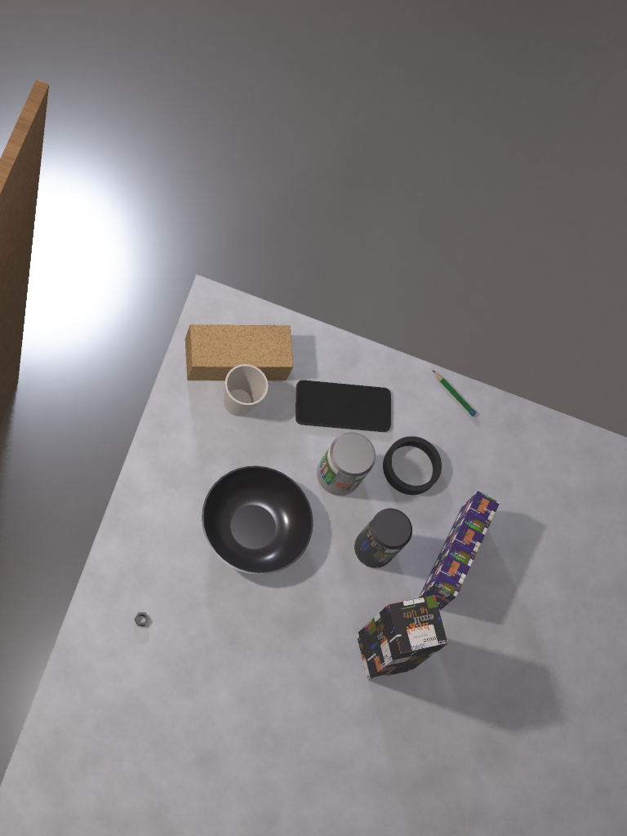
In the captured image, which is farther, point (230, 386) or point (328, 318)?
point (328, 318)

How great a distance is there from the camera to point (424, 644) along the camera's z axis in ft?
7.799

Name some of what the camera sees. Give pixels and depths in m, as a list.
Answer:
- cup (244,389): 2.669 m
- bowl (257,520): 2.604 m

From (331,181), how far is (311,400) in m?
1.221

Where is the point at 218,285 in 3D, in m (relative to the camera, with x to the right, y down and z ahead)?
(-0.159, -0.222, 2.733)

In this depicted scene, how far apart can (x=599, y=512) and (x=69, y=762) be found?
37.90 inches

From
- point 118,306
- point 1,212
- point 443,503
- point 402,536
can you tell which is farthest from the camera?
point 118,306

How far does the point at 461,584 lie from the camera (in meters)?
2.544

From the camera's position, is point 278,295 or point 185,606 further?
point 278,295

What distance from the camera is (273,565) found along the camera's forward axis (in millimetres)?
2564

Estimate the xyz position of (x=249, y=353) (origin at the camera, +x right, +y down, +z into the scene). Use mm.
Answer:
(-103, -105, 2633)

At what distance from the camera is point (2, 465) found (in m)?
3.404

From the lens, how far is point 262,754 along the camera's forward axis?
8.151 ft

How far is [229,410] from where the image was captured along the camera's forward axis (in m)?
2.646

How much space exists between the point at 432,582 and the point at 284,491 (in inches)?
10.84

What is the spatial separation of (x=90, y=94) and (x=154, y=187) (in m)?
0.271

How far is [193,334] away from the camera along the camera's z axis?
2624 millimetres

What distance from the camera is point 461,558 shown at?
2.558 metres
